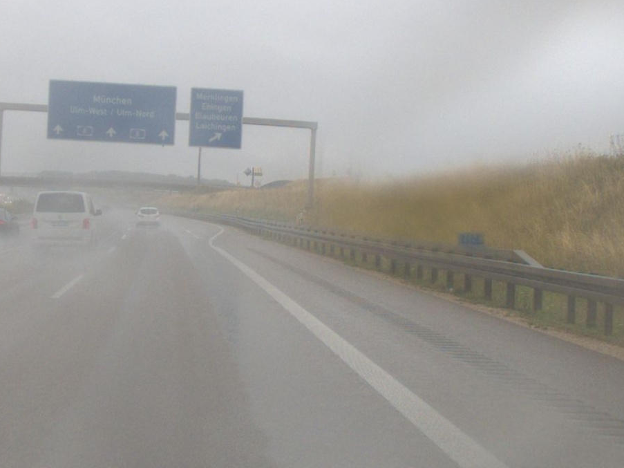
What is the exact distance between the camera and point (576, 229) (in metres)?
28.0

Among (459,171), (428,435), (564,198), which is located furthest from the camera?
(564,198)

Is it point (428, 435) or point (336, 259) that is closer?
point (428, 435)

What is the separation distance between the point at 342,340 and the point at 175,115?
67.1 metres

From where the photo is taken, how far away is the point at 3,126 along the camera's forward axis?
77.2 metres

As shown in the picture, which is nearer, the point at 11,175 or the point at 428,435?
the point at 428,435

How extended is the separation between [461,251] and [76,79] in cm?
5718

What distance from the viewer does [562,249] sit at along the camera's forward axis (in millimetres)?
25505

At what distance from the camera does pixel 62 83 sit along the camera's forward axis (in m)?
77.9

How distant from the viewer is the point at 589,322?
54.7ft

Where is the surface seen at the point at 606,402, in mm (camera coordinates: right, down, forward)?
(2362, 1291, 9320)

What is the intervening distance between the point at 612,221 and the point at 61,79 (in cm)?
5817

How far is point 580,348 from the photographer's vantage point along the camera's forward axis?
13.0 m

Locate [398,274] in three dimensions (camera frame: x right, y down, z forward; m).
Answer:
(2.04, 0.92, 26.86)

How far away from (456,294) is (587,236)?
6686 mm

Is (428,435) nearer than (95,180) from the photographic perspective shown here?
Yes

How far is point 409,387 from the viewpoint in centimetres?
1004

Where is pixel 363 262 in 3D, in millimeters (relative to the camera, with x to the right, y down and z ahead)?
(1427, 759, 31661)

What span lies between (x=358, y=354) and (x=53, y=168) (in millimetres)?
68983

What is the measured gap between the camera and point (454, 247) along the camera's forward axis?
25549 millimetres

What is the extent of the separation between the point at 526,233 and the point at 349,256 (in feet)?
25.8

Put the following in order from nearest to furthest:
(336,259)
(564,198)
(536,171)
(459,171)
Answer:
(459,171) → (564,198) → (336,259) → (536,171)

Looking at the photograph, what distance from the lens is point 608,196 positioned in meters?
28.3
